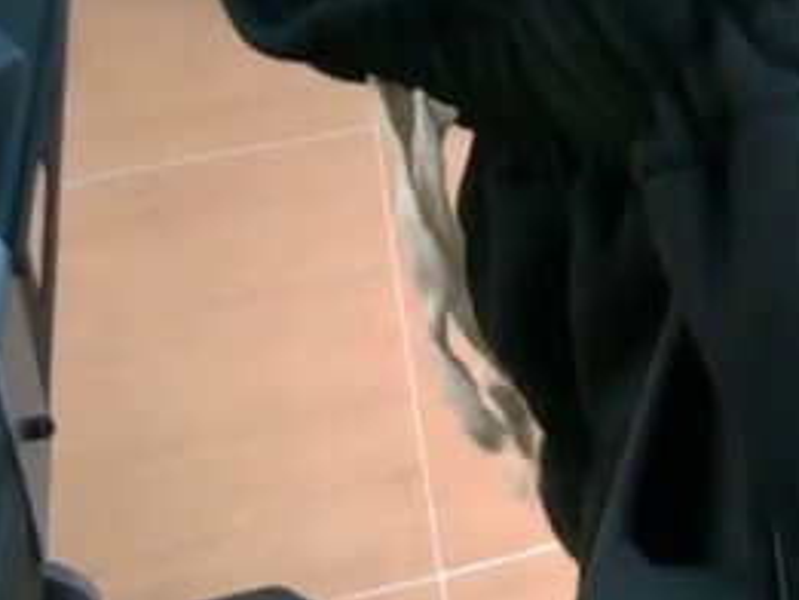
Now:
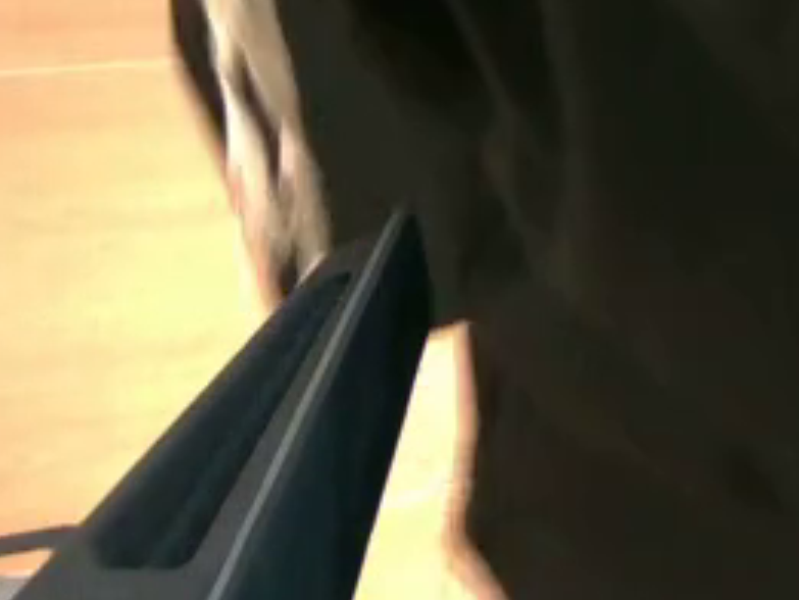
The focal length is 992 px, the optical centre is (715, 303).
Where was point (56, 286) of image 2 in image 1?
[243, 355]
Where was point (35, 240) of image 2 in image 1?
[220, 314]
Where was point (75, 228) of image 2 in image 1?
[253, 299]
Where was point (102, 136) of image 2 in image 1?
[269, 211]
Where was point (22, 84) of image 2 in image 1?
[196, 170]
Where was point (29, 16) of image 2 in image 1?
[196, 107]
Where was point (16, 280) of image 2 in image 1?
[208, 353]
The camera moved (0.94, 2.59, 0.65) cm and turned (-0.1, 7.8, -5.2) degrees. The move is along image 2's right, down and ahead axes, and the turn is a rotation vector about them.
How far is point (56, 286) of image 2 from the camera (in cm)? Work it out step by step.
Match in image 1: (243, 355)
Lens distortion: too large to triangulate
Estimated depth ≈ 131.4 cm
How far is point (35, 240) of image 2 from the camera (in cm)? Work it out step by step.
Match in image 1: (220, 314)
Lens distortion: too large to triangulate
Estimated depth ≈ 135.0 cm
